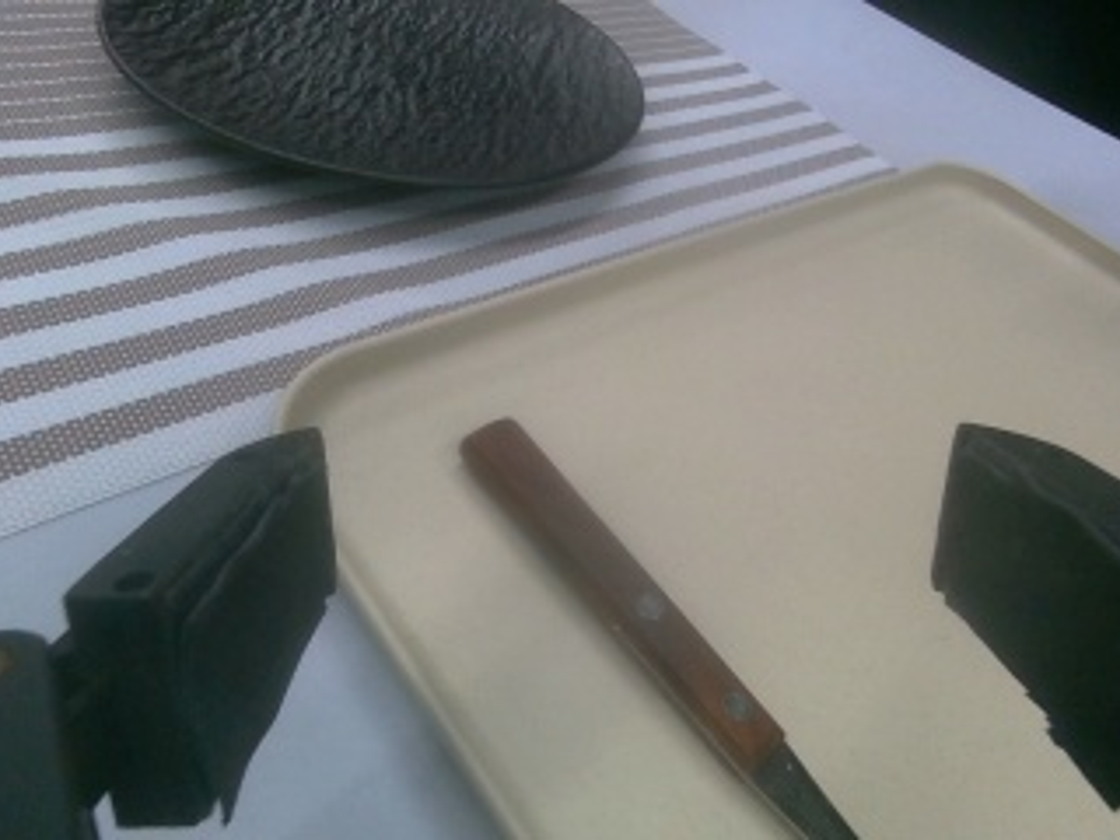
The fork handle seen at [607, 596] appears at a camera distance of 0.17 meters.
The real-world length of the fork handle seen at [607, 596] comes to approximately 0.10 meters.
